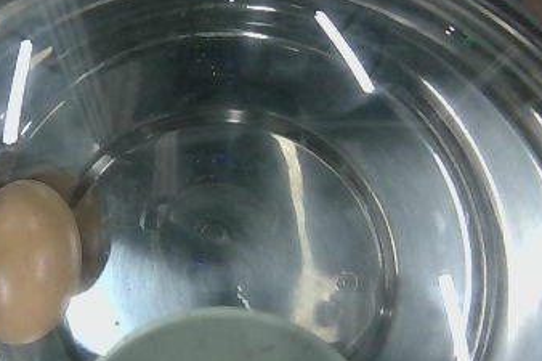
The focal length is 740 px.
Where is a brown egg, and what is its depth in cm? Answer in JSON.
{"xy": [23, 238], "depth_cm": 26.1}
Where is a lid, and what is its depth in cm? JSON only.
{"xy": [291, 114], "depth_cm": 27.6}
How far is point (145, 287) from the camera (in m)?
0.296
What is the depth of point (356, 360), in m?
0.286
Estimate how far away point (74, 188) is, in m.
0.287
